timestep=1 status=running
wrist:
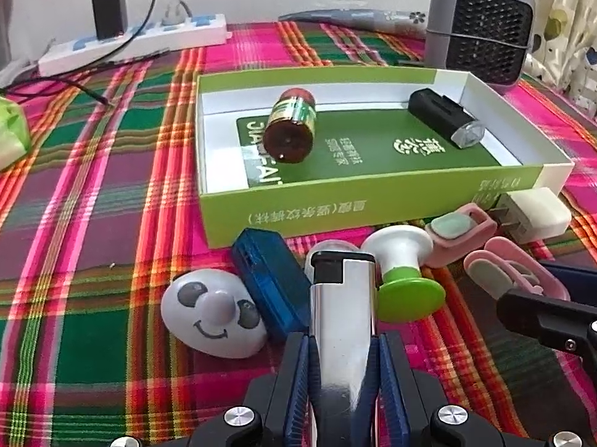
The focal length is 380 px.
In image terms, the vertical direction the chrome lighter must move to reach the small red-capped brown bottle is up.
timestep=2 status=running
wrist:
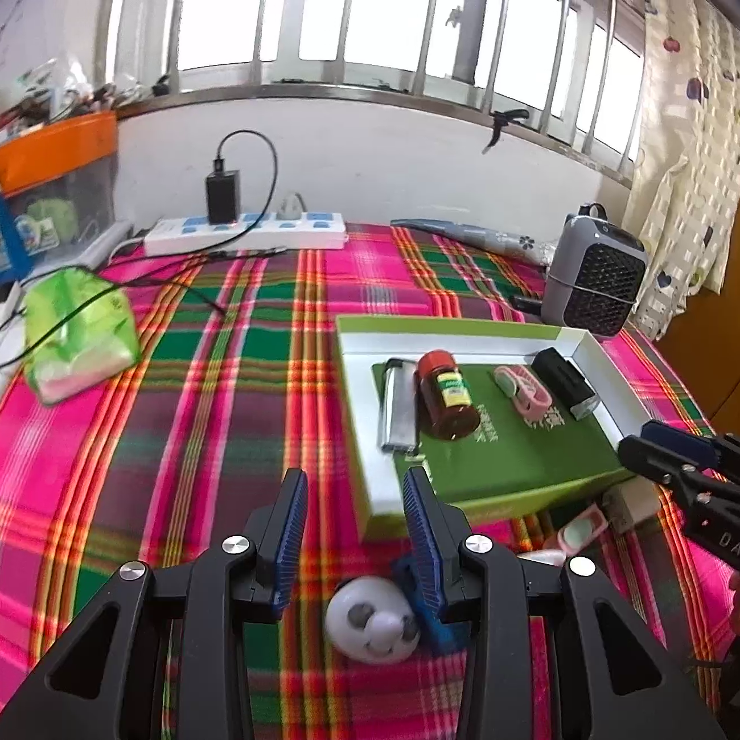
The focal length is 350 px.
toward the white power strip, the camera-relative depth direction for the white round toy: farther
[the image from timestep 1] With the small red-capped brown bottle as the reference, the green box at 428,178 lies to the right in the picture.
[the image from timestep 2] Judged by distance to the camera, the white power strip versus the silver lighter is farther.
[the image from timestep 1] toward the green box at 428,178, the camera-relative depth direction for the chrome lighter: farther
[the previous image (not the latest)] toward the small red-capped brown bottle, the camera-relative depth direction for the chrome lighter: farther
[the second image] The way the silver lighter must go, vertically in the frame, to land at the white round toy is down.
